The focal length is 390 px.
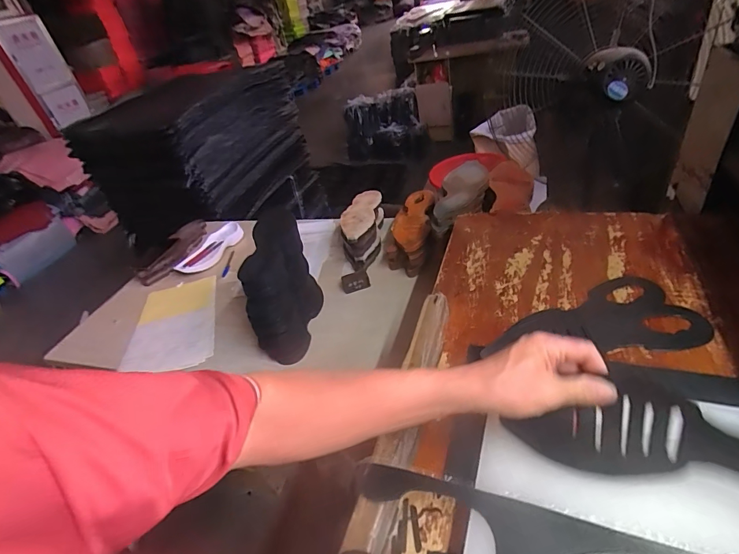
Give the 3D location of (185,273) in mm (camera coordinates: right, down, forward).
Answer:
(-576, -11, 1229)

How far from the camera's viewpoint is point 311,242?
123.3 cm

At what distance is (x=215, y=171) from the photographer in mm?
1675

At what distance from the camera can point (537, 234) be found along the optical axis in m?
0.720

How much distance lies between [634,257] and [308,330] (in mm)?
669

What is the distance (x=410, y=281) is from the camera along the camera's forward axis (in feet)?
3.307

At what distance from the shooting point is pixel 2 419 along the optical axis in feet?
0.597

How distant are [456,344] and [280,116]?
1.960 m

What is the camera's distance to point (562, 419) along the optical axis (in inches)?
15.20

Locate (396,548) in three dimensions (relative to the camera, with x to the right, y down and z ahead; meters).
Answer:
(0.026, 0.271, 0.394)

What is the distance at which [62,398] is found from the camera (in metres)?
0.212

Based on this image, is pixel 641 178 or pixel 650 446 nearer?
pixel 650 446

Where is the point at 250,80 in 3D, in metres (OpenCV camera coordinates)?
(-0.581, -0.958, 1.896)

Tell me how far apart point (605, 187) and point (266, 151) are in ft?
5.082

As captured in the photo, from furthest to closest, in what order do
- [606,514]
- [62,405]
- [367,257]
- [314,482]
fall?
[314,482], [367,257], [606,514], [62,405]

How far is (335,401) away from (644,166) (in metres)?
1.305

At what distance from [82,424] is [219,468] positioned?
12.7cm

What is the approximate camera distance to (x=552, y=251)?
67.7 centimetres

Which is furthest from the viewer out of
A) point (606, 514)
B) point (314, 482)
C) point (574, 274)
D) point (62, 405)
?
point (314, 482)

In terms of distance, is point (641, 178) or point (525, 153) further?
point (525, 153)

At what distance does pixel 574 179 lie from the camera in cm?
148.3

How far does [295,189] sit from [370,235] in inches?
51.13

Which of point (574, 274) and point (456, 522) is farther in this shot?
point (574, 274)
